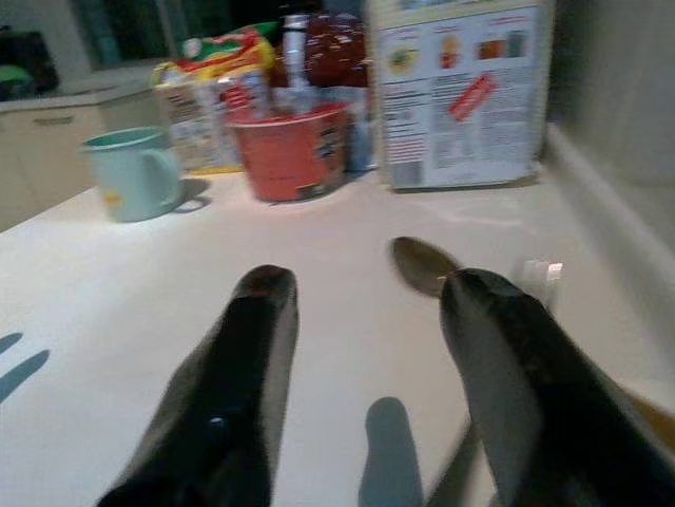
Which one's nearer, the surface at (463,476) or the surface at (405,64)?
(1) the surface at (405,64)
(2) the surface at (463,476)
2
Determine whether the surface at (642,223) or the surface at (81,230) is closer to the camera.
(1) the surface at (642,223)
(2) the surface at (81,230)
1
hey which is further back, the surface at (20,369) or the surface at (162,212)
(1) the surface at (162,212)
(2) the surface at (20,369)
1
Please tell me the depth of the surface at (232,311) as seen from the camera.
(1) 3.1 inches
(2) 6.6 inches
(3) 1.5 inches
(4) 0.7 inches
1
